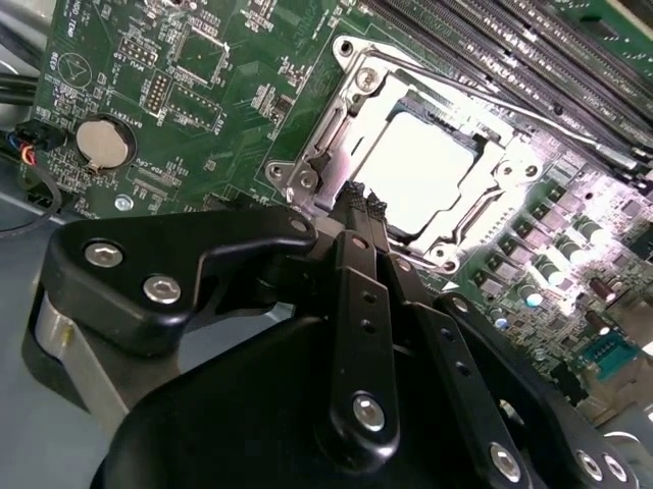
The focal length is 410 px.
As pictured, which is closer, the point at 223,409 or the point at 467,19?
the point at 223,409

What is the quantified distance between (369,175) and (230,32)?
0.075 meters

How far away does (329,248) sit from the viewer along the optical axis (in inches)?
4.67

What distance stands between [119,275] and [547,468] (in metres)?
0.089

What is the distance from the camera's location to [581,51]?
0.148 metres

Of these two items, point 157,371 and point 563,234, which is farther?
point 563,234

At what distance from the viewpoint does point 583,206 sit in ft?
0.592

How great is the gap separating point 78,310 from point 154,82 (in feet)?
0.377

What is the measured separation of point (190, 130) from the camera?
0.164 metres

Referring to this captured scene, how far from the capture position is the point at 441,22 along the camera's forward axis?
143 millimetres

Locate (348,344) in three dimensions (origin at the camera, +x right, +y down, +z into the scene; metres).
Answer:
(0.004, 0.019, 0.074)

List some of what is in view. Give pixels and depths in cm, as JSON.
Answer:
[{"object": "thin locking lever", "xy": [496, 99], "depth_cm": 15.7}, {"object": "coin battery", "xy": [103, 142], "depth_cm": 16.0}, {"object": "silver cpu cover", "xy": [359, 94], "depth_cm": 15.3}]

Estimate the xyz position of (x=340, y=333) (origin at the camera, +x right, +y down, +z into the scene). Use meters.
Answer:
(0.003, 0.017, 0.077)

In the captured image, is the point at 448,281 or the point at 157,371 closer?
the point at 157,371

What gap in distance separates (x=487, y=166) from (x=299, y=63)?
0.085 m

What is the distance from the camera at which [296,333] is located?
0.082 m

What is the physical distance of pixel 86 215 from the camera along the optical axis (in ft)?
0.598

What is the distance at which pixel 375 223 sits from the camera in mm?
142
